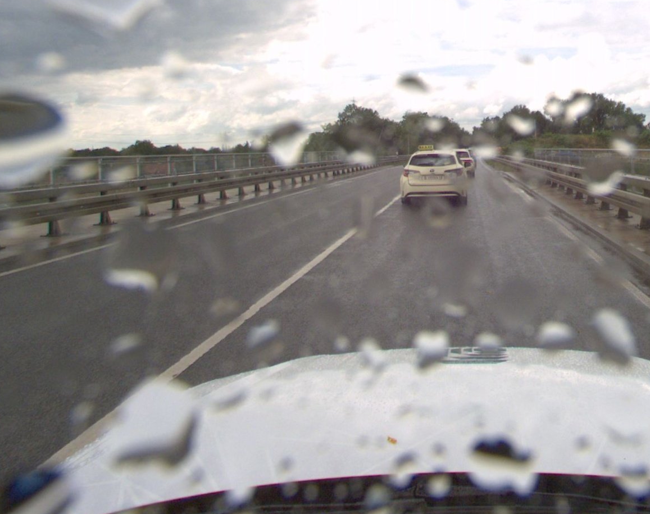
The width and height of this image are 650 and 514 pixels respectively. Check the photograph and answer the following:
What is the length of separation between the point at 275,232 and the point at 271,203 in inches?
234

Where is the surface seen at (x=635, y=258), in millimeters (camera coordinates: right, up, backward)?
(3968, -98, -6497)

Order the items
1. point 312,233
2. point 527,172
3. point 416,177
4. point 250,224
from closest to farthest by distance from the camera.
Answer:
point 312,233, point 250,224, point 416,177, point 527,172

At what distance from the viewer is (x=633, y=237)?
7.49 meters

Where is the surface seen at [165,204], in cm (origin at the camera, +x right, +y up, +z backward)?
(-411, 150, -1613)

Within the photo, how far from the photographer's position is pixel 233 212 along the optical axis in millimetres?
14310

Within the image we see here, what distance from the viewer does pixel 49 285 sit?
7219mm

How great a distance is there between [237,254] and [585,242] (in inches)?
204

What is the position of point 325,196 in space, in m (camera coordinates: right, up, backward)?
(0.10, 1.82, -17.21)

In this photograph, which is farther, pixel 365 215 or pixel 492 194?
pixel 492 194

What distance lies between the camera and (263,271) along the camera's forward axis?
24.5 feet

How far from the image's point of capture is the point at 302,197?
58.2ft

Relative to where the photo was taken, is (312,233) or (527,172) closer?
(312,233)

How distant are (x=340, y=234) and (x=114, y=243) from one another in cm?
367

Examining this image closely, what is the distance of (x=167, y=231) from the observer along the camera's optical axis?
11206 millimetres

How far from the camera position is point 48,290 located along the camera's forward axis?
710 cm

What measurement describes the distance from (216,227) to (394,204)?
4822 millimetres

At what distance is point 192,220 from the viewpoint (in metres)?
12.9

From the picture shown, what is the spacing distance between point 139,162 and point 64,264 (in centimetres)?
1112

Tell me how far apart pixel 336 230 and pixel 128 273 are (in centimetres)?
379

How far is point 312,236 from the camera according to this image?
995cm

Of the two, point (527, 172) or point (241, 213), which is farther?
point (527, 172)

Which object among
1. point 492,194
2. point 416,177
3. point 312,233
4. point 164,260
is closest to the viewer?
point 164,260
